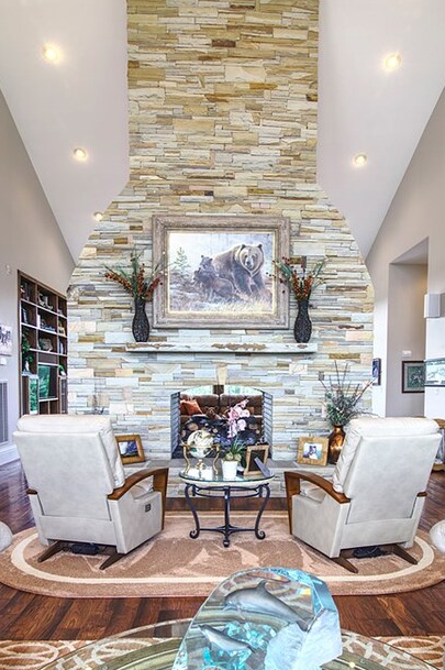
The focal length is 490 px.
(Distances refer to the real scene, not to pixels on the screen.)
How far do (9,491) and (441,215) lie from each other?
20.9 feet

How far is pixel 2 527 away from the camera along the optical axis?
1.72 metres

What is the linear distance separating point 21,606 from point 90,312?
137 inches

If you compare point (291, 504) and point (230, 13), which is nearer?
point (291, 504)

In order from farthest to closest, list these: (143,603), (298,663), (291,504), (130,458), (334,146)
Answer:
1. (334,146)
2. (130,458)
3. (291,504)
4. (143,603)
5. (298,663)

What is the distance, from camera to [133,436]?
16.9 ft

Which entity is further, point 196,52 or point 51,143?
point 51,143

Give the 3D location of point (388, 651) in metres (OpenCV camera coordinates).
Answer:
(0.46, 0.87, 1.23)

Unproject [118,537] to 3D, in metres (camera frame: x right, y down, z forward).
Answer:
(-0.66, 1.28, 2.96)

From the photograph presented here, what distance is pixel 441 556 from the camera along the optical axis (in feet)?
9.94

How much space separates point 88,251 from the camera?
5.52m

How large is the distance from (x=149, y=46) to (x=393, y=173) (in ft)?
14.2

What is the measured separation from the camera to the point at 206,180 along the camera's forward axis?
5630mm

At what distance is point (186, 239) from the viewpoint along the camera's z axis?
5484 mm

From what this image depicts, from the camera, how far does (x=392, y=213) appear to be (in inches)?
343

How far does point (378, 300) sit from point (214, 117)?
5.31 m

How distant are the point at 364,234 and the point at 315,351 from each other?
5.02 m

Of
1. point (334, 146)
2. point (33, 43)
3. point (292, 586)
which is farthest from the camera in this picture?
point (334, 146)

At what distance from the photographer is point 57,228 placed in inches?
368

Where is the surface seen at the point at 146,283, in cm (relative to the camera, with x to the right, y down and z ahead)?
(-80, -52, 537)

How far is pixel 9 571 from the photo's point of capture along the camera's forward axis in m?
2.83

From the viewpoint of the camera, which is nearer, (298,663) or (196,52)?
(298,663)

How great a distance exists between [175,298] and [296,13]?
10.9 feet
